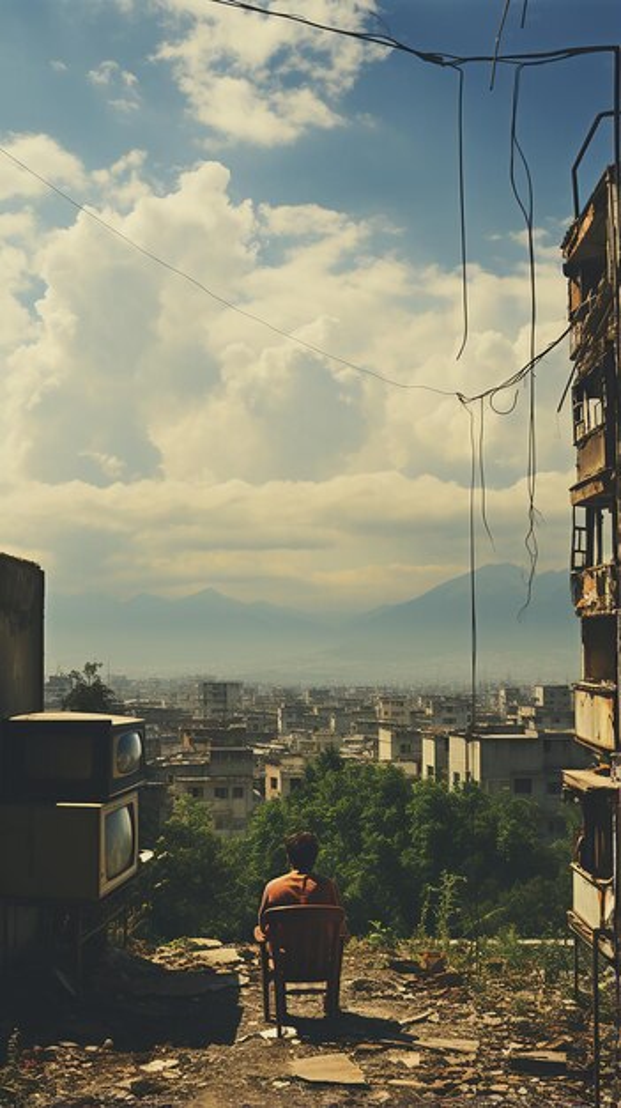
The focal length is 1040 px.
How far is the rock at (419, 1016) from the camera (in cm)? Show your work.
Edge pixels: (400, 1026), (435, 1011)
True size ≈ 37.6 cm
Apparent size = √((435 - 400)² + (1026 - 1011)²) = 38 px
Depth = focal length · true size / apparent size = 1040 · 37.6 / 38 = 1029.1 cm
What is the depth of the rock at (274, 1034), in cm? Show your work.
Edge pixels: (259, 1034), (297, 1032)
True size ≈ 34.3 cm
Apparent size = √((297 - 259)² + (1034 - 1032)²) = 38 px
Depth = focal length · true size / apparent size = 1040 · 34.3 / 38 = 938.7 cm
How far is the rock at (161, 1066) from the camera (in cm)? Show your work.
Edge pixels: (139, 1067), (178, 1064)
True size ≈ 31.8 cm
Apparent size = √((178 - 139)² + (1067 - 1064)²) = 39 px
Depth = focal length · true size / apparent size = 1040 · 31.8 / 39 = 848.0 cm
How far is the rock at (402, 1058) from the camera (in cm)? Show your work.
Edge pixels: (386, 1054), (421, 1062)
True size ≈ 30.7 cm
Apparent size = √((421 - 386)² + (1062 - 1054)²) = 36 px
Depth = focal length · true size / apparent size = 1040 · 30.7 / 36 = 886.9 cm
